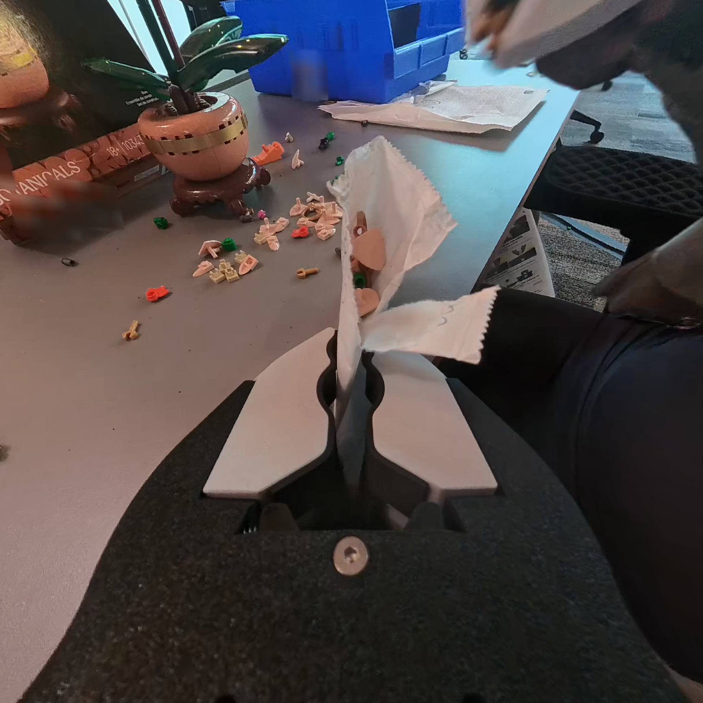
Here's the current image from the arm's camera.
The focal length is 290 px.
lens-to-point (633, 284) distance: 0.253m
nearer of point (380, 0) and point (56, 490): point (56, 490)
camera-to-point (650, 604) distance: 0.152m
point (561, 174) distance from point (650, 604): 0.402m
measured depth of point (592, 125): 1.795m
